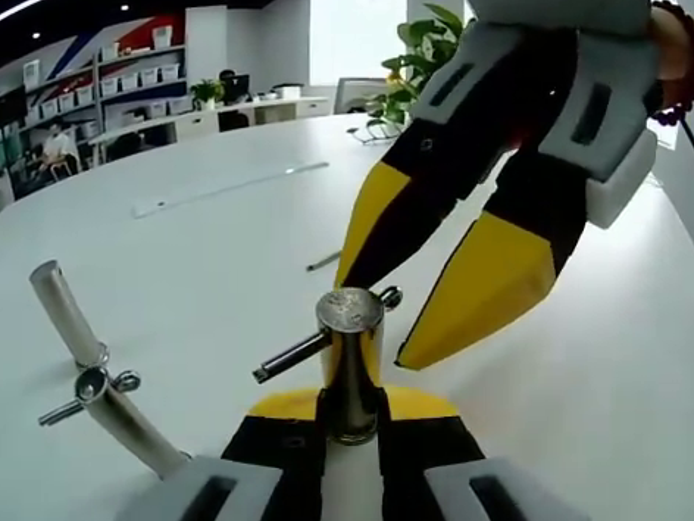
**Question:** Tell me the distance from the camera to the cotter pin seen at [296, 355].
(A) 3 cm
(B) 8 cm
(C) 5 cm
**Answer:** B

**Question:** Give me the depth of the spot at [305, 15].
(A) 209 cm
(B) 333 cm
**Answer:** B

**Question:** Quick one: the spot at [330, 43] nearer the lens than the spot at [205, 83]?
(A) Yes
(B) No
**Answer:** B

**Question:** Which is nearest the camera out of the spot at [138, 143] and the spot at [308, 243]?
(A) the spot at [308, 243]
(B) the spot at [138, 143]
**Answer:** A

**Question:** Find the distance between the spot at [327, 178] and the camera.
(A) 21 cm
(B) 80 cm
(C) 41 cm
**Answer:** C

